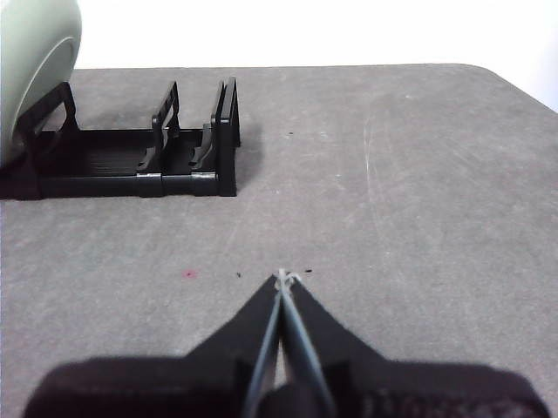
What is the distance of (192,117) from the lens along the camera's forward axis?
52.9 centimetres

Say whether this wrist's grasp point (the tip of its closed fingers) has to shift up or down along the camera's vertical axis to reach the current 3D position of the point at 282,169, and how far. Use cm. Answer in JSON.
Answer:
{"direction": "up", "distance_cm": 6.7}

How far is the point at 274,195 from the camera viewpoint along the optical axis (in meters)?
0.378

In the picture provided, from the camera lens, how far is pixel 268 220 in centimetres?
34.5

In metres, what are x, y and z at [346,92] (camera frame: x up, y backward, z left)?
(0.179, -0.612, -0.094)

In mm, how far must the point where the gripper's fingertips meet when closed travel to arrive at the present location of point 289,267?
164

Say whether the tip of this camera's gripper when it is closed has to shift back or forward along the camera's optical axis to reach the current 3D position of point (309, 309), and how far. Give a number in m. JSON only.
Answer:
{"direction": "back", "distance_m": 0.032}

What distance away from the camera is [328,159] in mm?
436

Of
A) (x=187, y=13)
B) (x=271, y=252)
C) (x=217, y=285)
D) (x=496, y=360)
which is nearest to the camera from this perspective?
(x=496, y=360)

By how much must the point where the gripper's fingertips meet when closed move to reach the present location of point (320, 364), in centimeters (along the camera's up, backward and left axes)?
(-0.5, 5.7, -0.7)

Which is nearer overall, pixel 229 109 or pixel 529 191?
pixel 229 109

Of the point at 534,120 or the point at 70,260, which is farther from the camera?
the point at 534,120

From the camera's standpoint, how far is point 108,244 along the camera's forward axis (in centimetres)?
31.7

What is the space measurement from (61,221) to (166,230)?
9.3cm

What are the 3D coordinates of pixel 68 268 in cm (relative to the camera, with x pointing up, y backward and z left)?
(-4.5, -29.4, 16.2)

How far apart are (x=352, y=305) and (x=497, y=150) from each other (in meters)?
0.301

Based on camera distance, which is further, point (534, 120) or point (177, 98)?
point (534, 120)

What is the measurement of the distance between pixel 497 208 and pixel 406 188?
0.265ft

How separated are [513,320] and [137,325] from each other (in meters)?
0.244

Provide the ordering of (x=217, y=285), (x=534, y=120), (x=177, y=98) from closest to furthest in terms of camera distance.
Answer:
(x=217, y=285), (x=177, y=98), (x=534, y=120)

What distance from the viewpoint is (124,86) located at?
0.622 metres

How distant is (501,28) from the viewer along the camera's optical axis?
0.691m

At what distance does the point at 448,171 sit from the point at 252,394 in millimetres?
387

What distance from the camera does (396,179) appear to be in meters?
0.400

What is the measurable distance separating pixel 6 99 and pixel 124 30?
17.07 inches

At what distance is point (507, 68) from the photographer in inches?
28.90

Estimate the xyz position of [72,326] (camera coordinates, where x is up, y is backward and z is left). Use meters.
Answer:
(-0.076, -0.251, 0.135)
